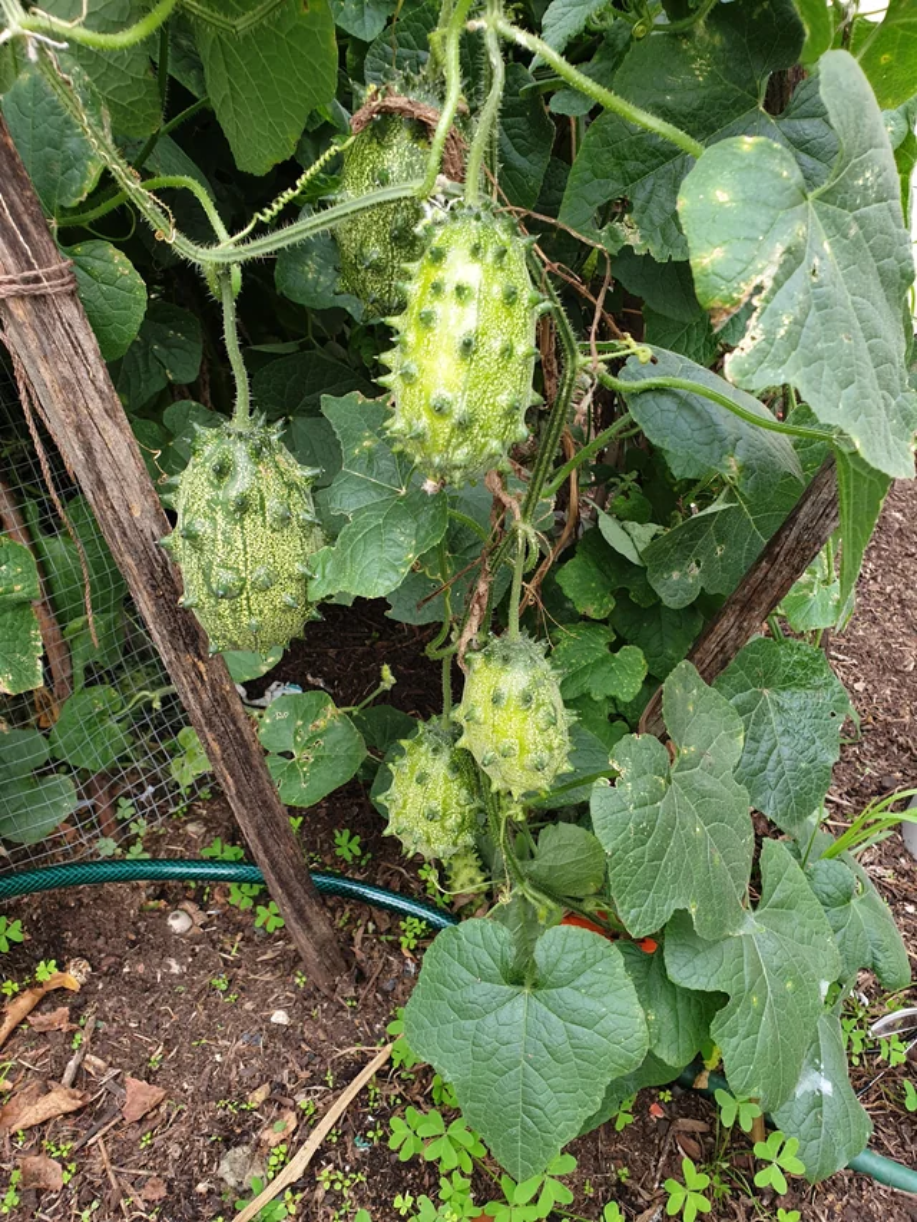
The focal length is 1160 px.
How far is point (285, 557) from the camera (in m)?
0.481
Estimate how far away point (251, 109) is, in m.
0.533
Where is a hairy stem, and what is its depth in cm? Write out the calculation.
Pixel: (714, 398)
Opposite edges: (599, 373), (834, 439)
Size in pixels = sqrt((834 - 599)**2 + (439 - 373)**2) = 244 px
Real size ~ 10.5 cm
Distance from the camera = focal length * real size / size in pixels = 1160 * 10.5 / 244 = 49.9 cm
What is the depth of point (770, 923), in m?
0.589
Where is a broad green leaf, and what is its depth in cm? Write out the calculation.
Pixel: (679, 817)
Opposite edges: (659, 929), (688, 662)
Size in pixels = sqrt((688 - 659)**2 + (929 - 662)**2) = 269 px
Real size ~ 12.8 cm
Distance from the camera = focal length * real size / size in pixels = 1160 * 12.8 / 269 = 55.2 cm
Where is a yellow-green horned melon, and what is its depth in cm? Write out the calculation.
Pixel: (463, 348)
Opposite edges: (449, 483), (480, 208)
Size in pixels = sqrt((480 - 449)**2 + (483 - 208)**2) = 277 px
Real size ~ 9.6 cm
Distance from the camera = focal length * real size / size in pixels = 1160 * 9.6 / 277 = 40.2 cm
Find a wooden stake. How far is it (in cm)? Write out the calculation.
Pixel: (762, 583)
Opposite edges: (651, 732), (834, 469)
Size in pixels = sqrt((834 - 651)**2 + (732 - 469)**2) = 320 px
Real size ~ 16.2 cm
Distance from the camera = focal length * real size / size in pixels = 1160 * 16.2 / 320 = 58.7 cm
